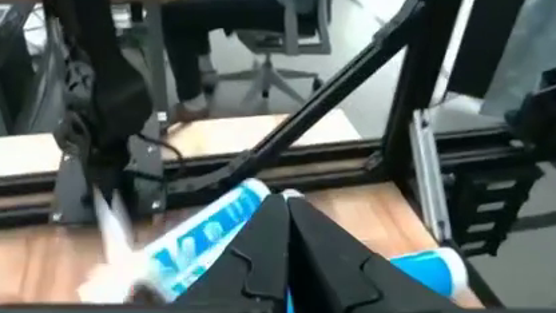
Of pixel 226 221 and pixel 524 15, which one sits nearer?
pixel 226 221

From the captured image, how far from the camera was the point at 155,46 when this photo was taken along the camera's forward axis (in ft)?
4.916

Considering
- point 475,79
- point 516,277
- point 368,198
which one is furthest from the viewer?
point 475,79

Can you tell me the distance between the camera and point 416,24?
45.3 centimetres

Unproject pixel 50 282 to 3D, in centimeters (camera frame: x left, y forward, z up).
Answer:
(23.0, 42.5, -12.7)

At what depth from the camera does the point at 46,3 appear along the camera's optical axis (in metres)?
0.364

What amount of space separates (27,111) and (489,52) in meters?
2.276

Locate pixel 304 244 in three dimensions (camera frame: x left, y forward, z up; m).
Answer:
(-0.005, 0.082, -0.016)

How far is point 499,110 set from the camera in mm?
2397

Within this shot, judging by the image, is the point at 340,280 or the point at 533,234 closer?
the point at 340,280

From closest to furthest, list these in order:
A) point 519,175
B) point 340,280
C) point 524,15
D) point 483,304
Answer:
point 340,280 → point 483,304 → point 519,175 → point 524,15

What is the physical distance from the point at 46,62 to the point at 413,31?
6.755ft

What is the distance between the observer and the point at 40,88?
1953 millimetres

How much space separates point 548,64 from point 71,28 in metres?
2.332

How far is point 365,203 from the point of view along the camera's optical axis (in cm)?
55.3

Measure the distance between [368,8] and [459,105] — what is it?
1.404 meters

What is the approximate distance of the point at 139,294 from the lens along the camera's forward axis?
37.0 cm

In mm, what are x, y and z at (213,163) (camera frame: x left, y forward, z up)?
(84, 556, -9)

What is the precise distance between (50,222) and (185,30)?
1.240m

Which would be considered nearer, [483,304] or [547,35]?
[483,304]

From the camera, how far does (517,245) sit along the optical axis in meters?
1.684

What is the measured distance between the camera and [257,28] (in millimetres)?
1597

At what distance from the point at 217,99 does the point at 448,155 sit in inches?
63.65
